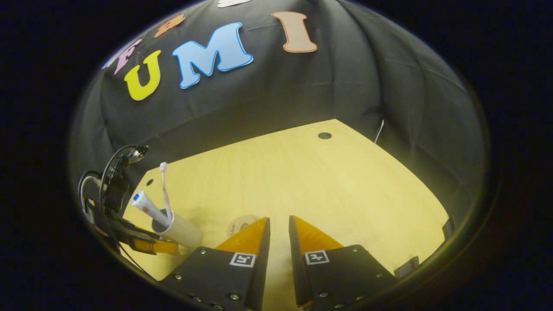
- Depth-wise, how much farther is the coaster located at (239, 224) than the cup located at (179, 231) in inches? Roughly is fine. Number only.
= 3
- Depth-wise, how much farther is the point at (357, 121) than the table located at (324, 181) in inches? Roughly is fine. Number only.
= 10
- Depth-wise, how much farther is the point at (191, 208) than the point at (353, 260) in inches? Roughly is fine. Number only.
= 11
- Depth-wise, how much farther is the point at (372, 125) than the point at (274, 66) in inches? Roughly is fine. Number only.
= 7
- Compute the depth of the point at (240, 160) in camera coordinates. (Unit: inches) Roughly is fine. Number only.
= 20
- distance camera the point at (237, 72)
(Unit: inches) Roughly is fine. Number only.
= 17
